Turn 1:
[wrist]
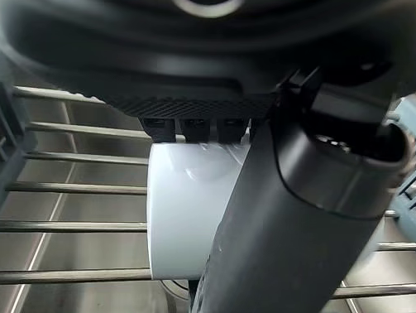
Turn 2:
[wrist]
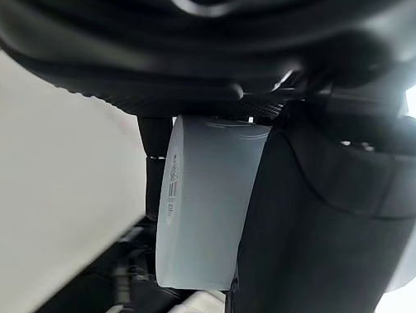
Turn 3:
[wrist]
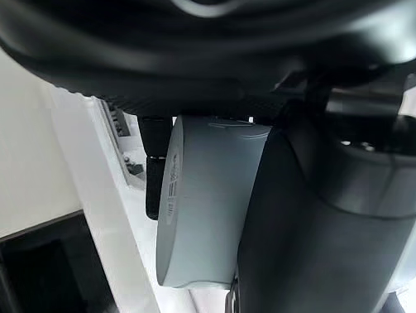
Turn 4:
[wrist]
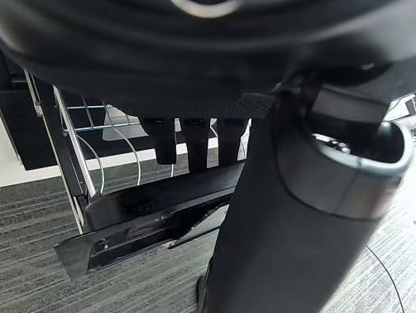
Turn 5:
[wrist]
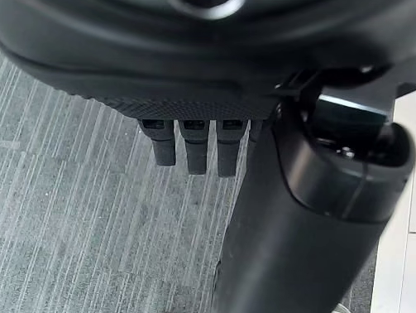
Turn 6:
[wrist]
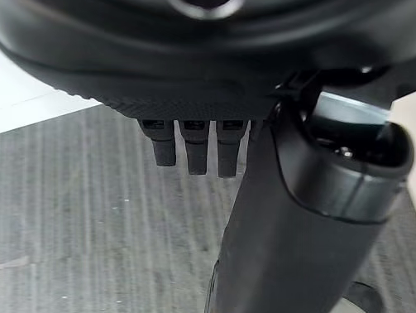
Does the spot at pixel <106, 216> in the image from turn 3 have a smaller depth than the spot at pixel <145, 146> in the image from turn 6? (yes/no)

Yes

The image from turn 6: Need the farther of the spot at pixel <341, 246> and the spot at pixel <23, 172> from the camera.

spot at pixel <23, 172>

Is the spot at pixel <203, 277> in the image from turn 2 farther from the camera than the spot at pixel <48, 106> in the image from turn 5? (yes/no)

No

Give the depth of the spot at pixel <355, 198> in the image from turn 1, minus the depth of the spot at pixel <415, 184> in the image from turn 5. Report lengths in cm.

-43.0

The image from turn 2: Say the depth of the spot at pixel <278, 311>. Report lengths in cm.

7.4

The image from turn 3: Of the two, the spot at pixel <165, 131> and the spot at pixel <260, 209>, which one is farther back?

spot at pixel <165, 131>

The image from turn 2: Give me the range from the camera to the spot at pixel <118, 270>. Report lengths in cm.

74.1

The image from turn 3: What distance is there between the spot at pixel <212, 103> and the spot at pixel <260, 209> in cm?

3.8

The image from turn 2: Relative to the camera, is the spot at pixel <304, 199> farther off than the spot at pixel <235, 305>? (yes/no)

No

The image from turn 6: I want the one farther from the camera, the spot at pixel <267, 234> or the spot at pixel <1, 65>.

spot at pixel <1, 65>

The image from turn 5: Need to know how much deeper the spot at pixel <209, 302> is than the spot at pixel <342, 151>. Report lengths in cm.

53.1

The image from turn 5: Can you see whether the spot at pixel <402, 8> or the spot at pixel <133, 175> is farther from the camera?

spot at pixel <133, 175>

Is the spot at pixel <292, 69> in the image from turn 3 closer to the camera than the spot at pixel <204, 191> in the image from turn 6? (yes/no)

Yes

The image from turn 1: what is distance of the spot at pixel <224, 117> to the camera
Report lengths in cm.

9.7

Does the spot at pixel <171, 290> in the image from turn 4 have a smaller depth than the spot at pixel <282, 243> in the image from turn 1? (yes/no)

No

